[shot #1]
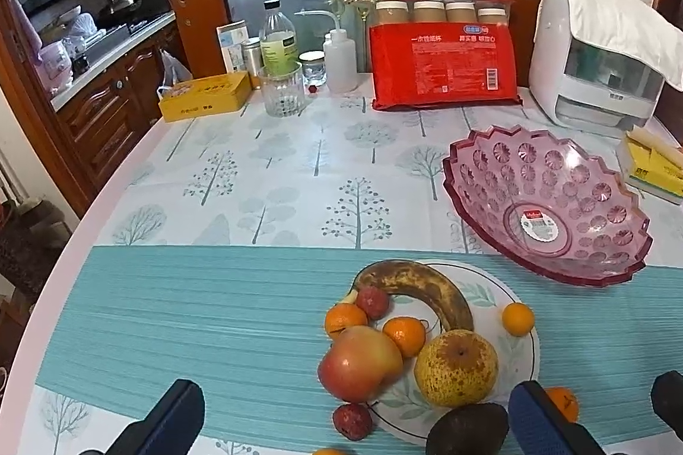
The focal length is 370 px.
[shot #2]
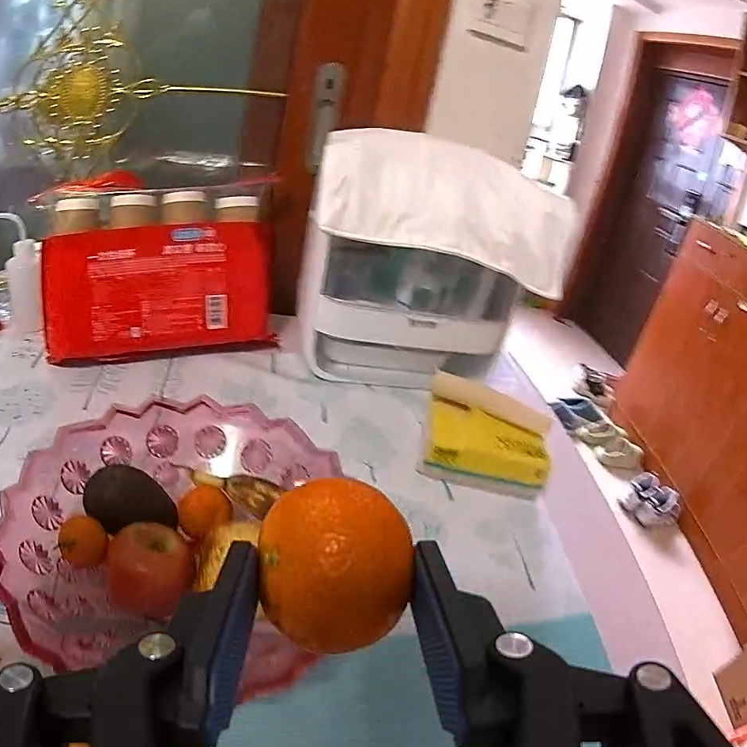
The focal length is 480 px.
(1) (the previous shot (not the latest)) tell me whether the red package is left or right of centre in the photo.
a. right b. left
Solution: a
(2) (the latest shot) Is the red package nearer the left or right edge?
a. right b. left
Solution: b
